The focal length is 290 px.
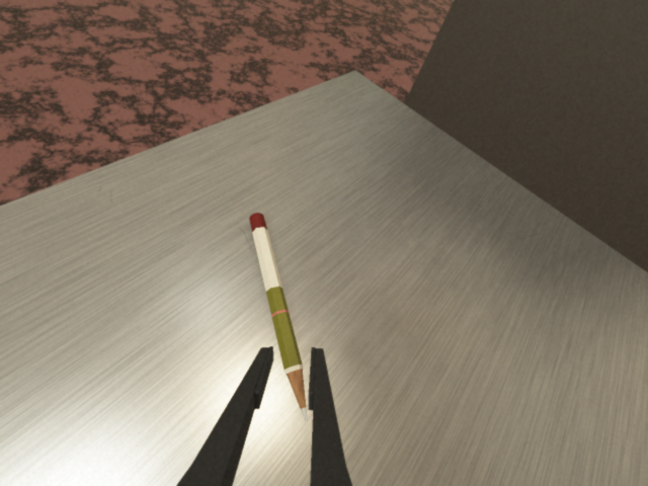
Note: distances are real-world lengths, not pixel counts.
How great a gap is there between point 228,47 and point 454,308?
2248mm

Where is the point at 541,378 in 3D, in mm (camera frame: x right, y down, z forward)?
(139, 87, 185)

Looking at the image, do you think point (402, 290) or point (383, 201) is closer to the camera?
point (402, 290)

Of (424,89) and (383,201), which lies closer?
(383,201)

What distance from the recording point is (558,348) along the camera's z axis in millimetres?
200

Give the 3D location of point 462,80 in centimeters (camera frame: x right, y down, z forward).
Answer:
(23.5, -27.7, 49.1)

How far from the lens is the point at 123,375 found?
13.8 centimetres

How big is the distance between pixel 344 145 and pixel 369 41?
8.811 ft

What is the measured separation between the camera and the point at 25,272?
0.152 metres

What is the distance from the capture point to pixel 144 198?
0.191 meters

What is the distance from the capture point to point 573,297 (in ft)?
0.750

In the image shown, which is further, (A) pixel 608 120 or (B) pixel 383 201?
(A) pixel 608 120

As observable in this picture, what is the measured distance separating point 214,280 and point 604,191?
579 millimetres

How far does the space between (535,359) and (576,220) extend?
0.434m

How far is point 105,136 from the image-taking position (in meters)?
1.268

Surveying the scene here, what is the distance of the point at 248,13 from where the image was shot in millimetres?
2186

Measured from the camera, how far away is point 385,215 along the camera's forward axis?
9.09 inches

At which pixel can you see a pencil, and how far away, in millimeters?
[278,310], 161 millimeters
